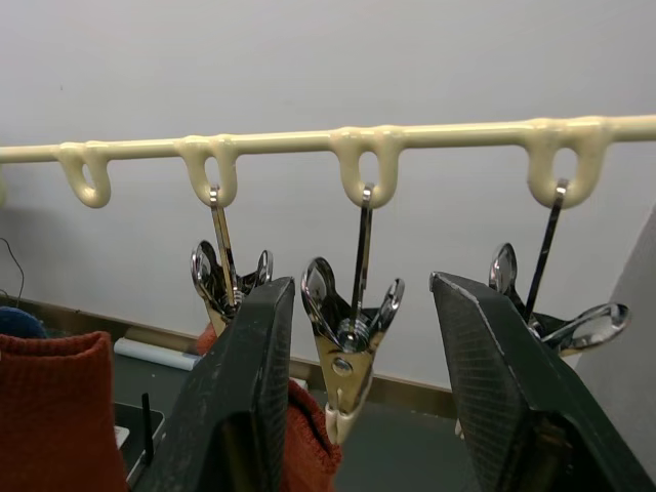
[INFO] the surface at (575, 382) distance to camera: 6.4 centimeters
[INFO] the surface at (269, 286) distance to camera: 9.3 centimeters
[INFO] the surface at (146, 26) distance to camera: 76.5 centimeters
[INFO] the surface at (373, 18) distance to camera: 69.1 centimeters
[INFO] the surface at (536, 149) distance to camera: 12.0 centimeters
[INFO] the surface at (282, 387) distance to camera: 7.7 centimeters
